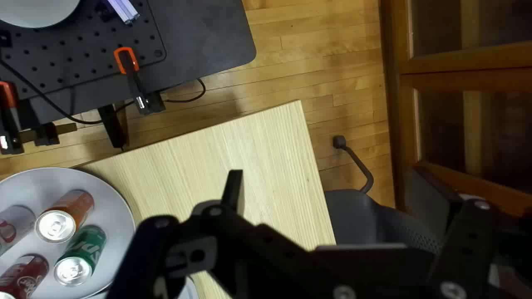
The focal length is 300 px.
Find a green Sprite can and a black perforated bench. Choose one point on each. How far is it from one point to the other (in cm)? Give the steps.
Green Sprite can: at (80, 255), depth ≈ 48.3 cm
Black perforated bench: at (199, 37), depth ≈ 52.0 cm
Offset across the image ≈ 40.3 cm
Depth offset = 52.0 − 48.3 = 3.7 cm
Distance = √(offset across the image² + depth offset²) = √(40.3² + 3.7²) = 40.5 cm
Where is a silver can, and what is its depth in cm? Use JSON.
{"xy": [16, 226], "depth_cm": 48.9}
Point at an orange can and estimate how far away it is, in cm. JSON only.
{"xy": [65, 216], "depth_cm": 46.5}
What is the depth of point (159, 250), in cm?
9.2
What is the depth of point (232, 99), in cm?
132.0
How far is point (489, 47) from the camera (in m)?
0.93
